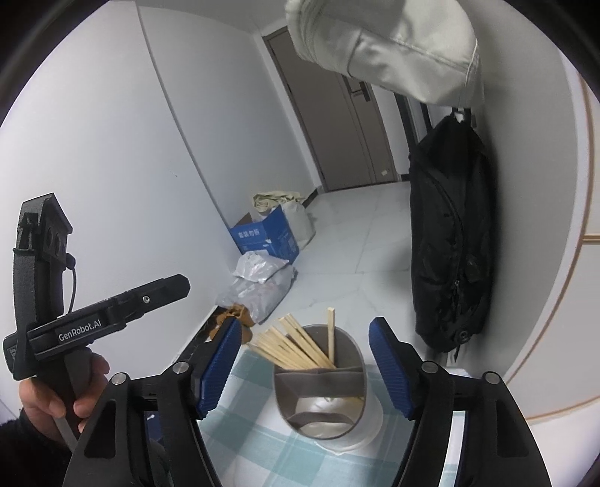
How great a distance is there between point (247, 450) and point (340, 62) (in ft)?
1.842

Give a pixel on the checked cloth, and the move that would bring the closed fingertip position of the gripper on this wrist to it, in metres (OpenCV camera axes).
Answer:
(248, 423), offset (-0.106, 0.253, 0.196)

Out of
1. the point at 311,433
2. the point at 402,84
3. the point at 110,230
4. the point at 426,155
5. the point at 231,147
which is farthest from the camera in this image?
the point at 231,147

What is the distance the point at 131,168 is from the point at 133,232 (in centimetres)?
32.6

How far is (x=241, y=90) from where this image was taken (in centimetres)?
148.0

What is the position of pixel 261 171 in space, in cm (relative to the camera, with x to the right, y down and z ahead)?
(-36.6, -70.6, 171.6)

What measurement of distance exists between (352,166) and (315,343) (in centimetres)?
233.6

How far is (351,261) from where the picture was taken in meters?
1.335

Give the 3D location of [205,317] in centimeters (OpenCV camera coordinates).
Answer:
(-58.9, 32.9, 121.7)

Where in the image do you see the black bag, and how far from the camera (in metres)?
(450, 240), 0.269 metres

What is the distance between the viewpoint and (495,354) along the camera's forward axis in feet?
0.861

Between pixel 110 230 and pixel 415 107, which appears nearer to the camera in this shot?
pixel 110 230

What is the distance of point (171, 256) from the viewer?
1052 millimetres

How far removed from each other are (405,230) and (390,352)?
4.770 feet

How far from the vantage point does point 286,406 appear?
0.236 m

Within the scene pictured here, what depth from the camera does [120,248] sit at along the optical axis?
80.7cm

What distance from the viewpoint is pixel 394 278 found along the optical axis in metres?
1.087

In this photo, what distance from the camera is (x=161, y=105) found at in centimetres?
90.4

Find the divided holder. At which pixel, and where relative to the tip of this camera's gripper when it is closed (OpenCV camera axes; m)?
[319,397], offset (0.014, 0.140, 0.130)

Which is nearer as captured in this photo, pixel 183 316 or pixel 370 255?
pixel 183 316
